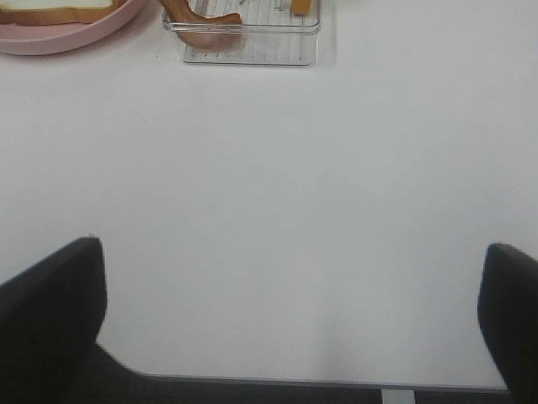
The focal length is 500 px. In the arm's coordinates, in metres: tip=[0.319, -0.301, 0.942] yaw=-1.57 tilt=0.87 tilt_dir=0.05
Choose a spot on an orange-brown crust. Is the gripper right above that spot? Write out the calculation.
Orange-brown crust: at (48, 15)
Where the gripper would land: (308, 366)
Error right in the picture ≈ -0.235 m
Error up in the picture ≈ 0.303 m
Picture right, in the arm's axes = (cos(yaw), sin(yaw)) = (cos(-1.57), sin(-1.57)) = (0.001, -1.000)
Picture up, in the arm's axes = (-sin(yaw), cos(yaw)) = (1.000, 0.001)
Move = error right × picture right + error up × picture up = -0.235 × (0.001, -1.000) + 0.303 × (1.000, 0.001) = (0.303, 0.235) m
Goal = tip + move = (0.319, -0.301) + (0.303, 0.235) = (0.622, -0.066) m
Distance to move = √(0.303² + 0.235²) = 0.383 m
Lined up (within 0.02 m)? 0.383 ≥ 0.02, so no
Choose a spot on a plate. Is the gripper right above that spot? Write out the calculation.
Plate: at (14, 39)
Where the gripper would land: (308, 366)
Error right in the picture ≈ -0.246 m
Error up in the picture ≈ 0.260 m
Picture right, in the arm's axes = (cos(yaw), sin(yaw)) = (cos(-1.57), sin(-1.57)) = (0.001, -1.000)
Picture up, in the arm's axes = (-sin(yaw), cos(yaw)) = (1.000, 0.001)
Move = error right × picture right + error up × picture up = -0.246 × (0.001, -1.000) + 0.260 × (1.000, 0.001) = (0.260, 0.246) m
Goal = tip + move = (0.319, -0.301) + (0.260, 0.246) = (0.579, -0.055) m
Distance to move = √(0.260² + 0.246²) = 0.358 m
Lined up (within 0.02 m)? 0.358 ≥ 0.02, so no
